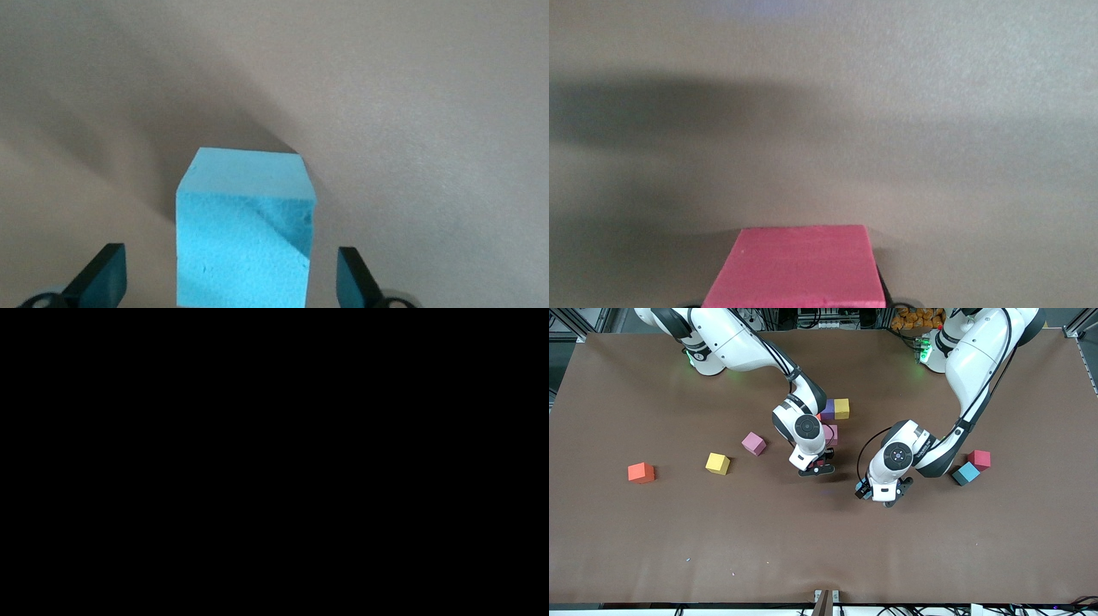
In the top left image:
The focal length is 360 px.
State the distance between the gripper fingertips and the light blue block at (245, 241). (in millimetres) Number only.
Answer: 16
